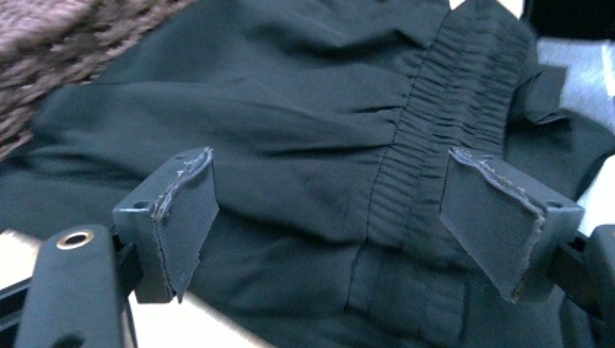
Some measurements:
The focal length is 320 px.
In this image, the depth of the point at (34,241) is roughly 17.0 centimetres.
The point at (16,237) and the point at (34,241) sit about 1.0 centimetres from each other.
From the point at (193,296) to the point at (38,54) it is 14.8 centimetres.
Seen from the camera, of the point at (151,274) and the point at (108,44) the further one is the point at (108,44).
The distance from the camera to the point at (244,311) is 14.0 centimetres.
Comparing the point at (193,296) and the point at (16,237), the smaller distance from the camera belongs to the point at (193,296).
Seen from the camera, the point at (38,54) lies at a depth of 16.2 centimetres.
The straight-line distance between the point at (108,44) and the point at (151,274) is 16.9 centimetres.
